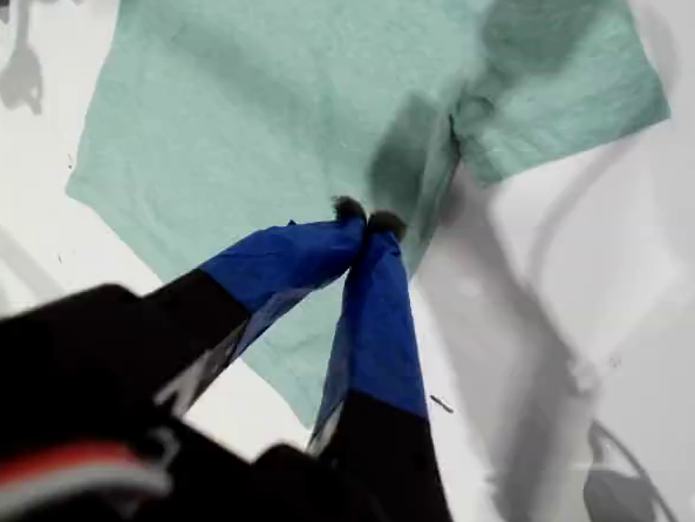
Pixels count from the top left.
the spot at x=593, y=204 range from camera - 0.279 metres
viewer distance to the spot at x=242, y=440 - 0.411 metres
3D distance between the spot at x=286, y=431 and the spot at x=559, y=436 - 0.177 metres
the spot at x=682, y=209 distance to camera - 0.262 metres
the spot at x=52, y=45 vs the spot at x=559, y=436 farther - the spot at x=52, y=45
